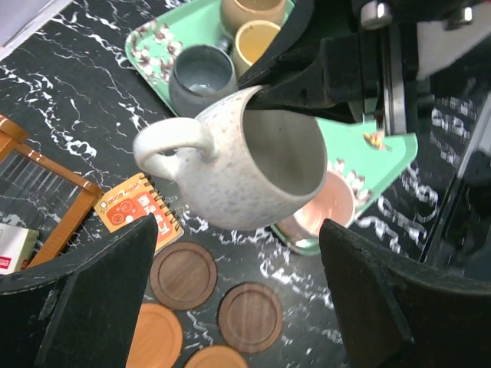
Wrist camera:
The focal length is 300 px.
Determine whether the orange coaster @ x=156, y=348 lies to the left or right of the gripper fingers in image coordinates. Left
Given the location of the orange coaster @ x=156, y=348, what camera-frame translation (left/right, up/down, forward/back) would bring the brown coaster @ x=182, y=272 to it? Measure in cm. Left 2.9 cm, down 8.7 cm, back 2.9 cm
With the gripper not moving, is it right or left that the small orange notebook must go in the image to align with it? Right
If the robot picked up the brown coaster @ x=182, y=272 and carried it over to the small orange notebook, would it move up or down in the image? Up
